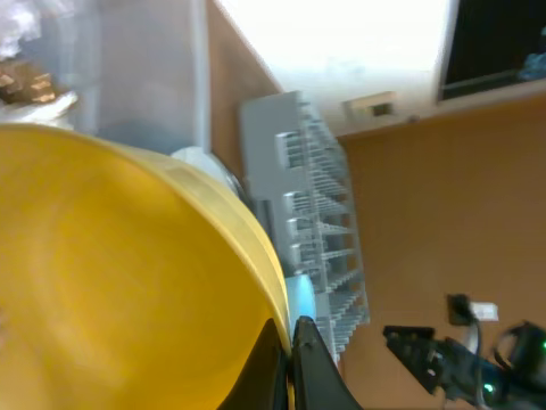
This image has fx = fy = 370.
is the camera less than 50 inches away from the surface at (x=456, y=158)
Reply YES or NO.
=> YES
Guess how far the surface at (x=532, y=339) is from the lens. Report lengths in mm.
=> 445 millimetres
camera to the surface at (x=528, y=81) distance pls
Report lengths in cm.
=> 94.1 centimetres
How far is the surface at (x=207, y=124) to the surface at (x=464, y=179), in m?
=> 0.792 metres
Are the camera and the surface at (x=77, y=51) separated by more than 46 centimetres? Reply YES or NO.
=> NO
